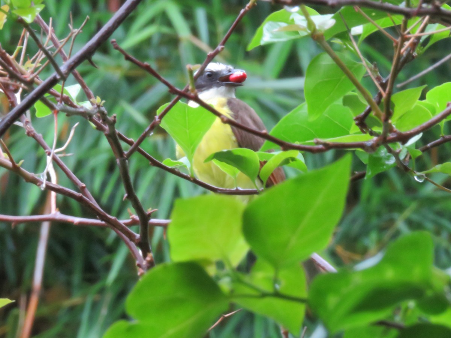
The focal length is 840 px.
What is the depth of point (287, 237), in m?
0.654
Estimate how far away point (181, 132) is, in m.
0.835
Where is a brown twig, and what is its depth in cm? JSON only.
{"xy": [128, 186], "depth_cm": 76.4}
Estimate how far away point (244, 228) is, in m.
0.653
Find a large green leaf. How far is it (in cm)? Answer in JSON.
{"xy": [375, 284], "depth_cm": 64.5}
